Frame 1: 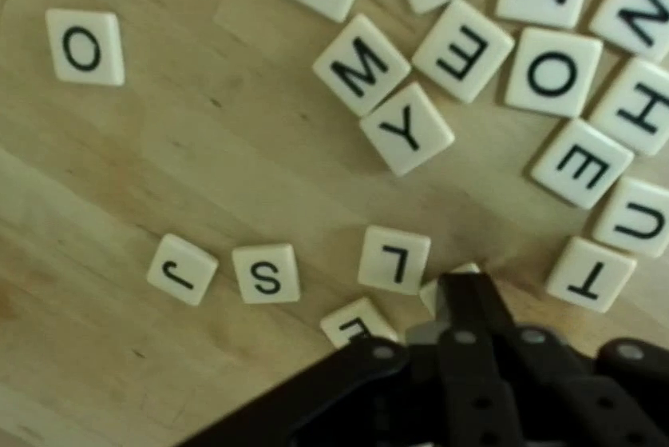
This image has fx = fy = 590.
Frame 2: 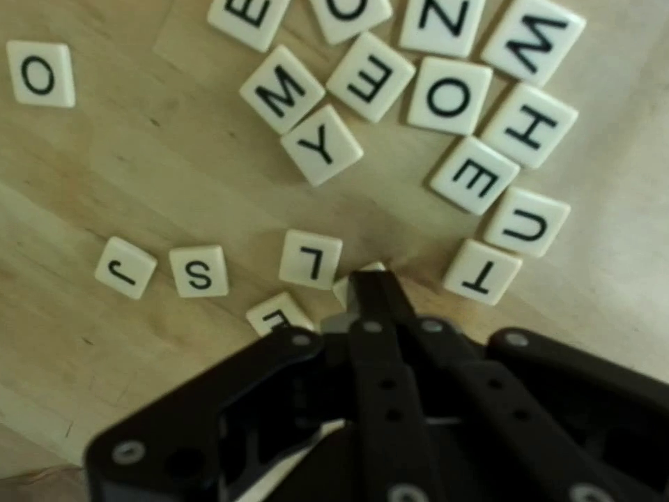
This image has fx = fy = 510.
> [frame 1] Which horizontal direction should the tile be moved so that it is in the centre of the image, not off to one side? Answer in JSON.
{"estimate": "left"}
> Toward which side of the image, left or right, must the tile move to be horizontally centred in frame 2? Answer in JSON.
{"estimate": "left"}
